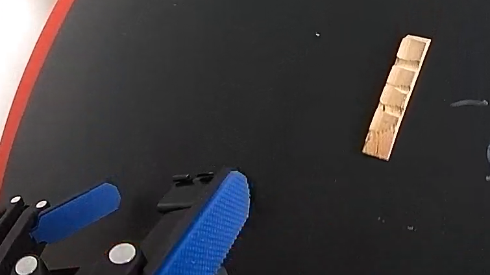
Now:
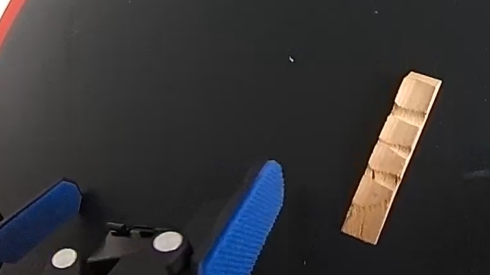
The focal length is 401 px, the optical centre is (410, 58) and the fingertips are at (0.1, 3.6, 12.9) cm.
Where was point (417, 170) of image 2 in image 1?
[416, 102]
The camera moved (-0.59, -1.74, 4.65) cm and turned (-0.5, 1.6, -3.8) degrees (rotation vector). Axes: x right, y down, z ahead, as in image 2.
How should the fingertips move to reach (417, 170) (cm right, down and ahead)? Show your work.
Match in image 1: (416, 102)
Lens distortion: small
With the camera's turn undone = (416, 102) rotated by (0.5, -1.6, 3.8) degrees = (402, 98)
Parallax in y = 98 - 170 = -72 px
Pixels from centre = 98 - 58 = 40 px
Depth = (focal length · move down - pixels from centre · move ahead) / parallax = (401 · (-1.74) - 40 · 4.65) / (-72) = (-697.74 - 186) / (-72) = -883.74 / (-72) = 12.3 cm
Right of the camera ≈ 0.2 cm
Down from the camera ≈ 3.6 cm
Offset = (right, down, depth) - fingertips = (0.2, 3.6, 12.3) - (0.1, 3.6, 12.9) = (0.1, 0.0, -0.6) cm
Would the fingertips close on that exact spot? yes
